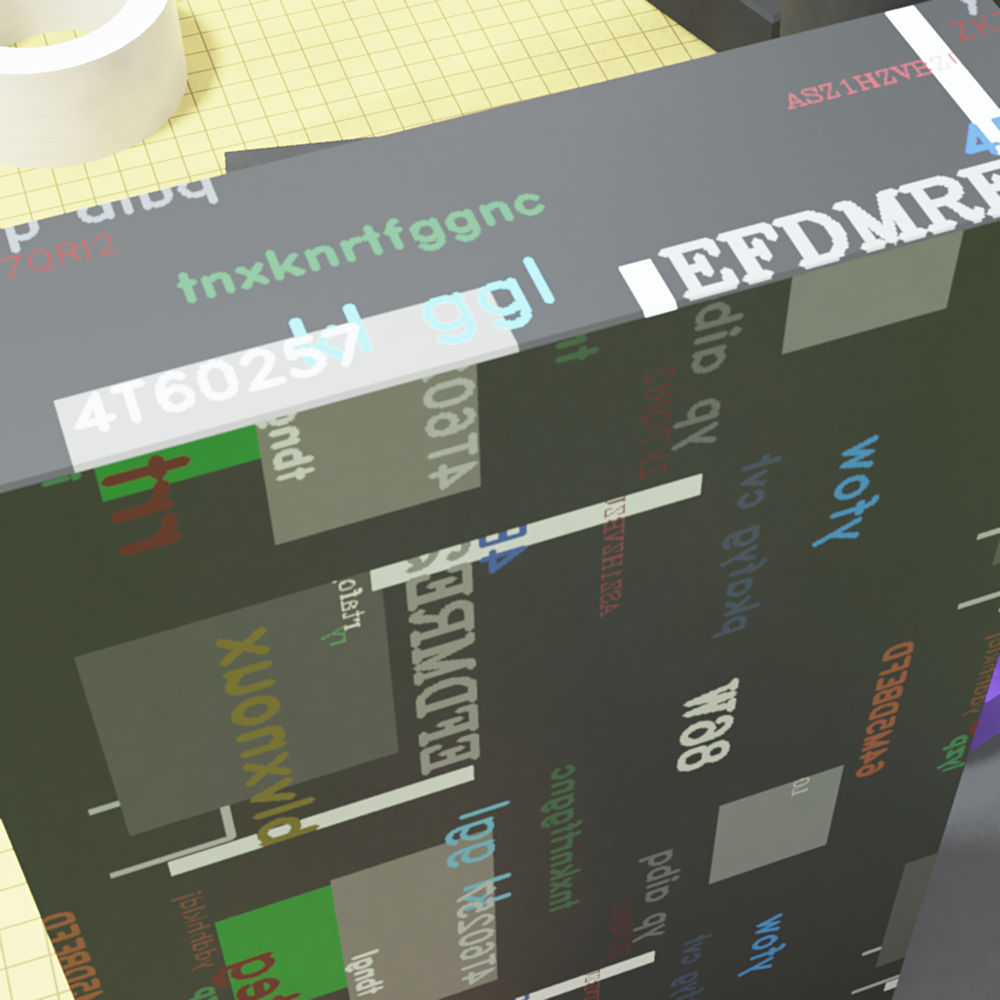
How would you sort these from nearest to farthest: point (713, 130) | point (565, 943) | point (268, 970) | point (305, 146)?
point (713, 130) < point (268, 970) < point (565, 943) < point (305, 146)

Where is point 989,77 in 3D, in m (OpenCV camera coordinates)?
(0.085, -0.073, 0.340)

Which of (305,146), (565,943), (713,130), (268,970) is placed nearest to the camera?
(713,130)

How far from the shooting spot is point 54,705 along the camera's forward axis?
1.067 feet

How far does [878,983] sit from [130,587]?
0.310m

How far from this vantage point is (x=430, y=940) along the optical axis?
0.433 metres

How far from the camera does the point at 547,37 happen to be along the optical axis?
0.852 metres

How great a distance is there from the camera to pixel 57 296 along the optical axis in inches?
12.17

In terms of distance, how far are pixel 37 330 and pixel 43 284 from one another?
10 mm

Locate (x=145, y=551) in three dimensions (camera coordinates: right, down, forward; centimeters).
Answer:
(-5.5, 0.8, 30.5)

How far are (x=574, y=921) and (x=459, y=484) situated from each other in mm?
166

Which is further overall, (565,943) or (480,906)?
(565,943)

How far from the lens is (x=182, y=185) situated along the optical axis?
32.5cm

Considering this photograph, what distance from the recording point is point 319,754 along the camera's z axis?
364 mm

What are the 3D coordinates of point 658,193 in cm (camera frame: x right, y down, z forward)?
(2.6, -5.0, 32.3)

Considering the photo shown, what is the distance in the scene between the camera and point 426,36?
85.4cm

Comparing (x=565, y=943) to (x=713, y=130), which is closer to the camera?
(x=713, y=130)

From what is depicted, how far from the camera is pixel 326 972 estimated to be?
0.427 metres

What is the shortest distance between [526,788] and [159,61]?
1.594 feet

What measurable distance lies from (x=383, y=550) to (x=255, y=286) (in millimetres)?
49

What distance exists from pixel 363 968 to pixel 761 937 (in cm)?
11.4

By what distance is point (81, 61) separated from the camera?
2.524 ft

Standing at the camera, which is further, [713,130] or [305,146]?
[305,146]
